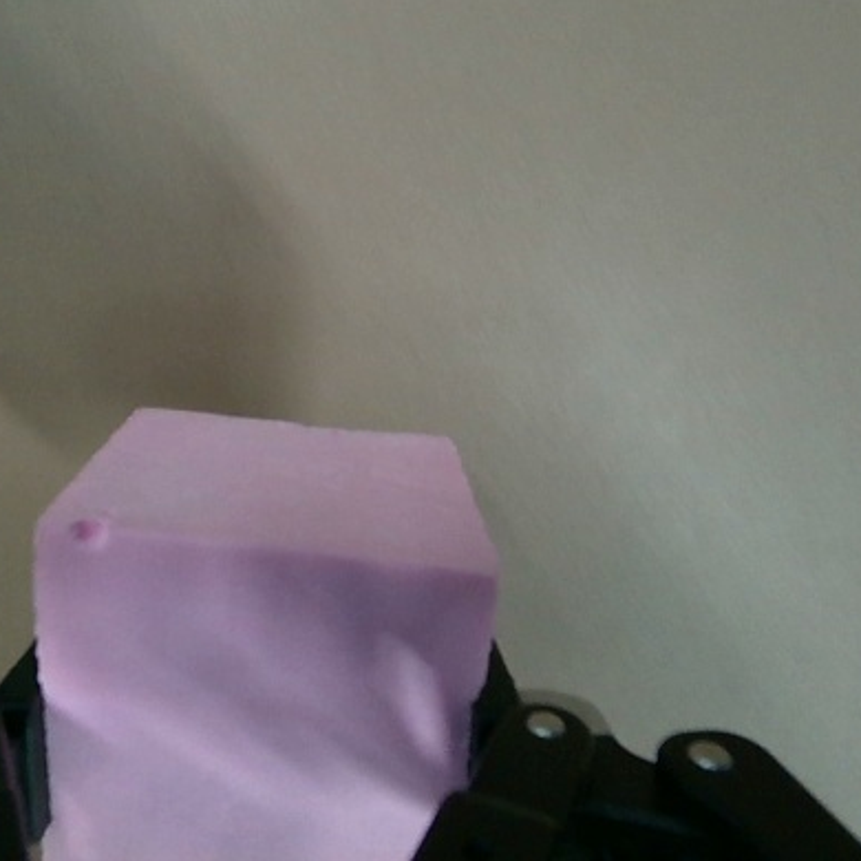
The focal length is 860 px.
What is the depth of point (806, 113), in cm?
22.1
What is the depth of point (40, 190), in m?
0.224
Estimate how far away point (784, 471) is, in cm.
24.8
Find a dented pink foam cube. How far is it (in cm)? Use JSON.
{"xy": [268, 594], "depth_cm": 11.2}
